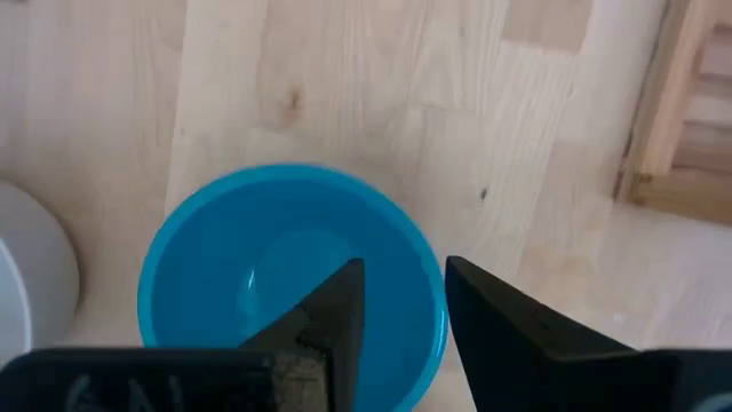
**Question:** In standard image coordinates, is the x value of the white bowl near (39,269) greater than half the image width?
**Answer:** no

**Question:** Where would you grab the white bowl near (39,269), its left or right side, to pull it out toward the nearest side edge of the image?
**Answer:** left

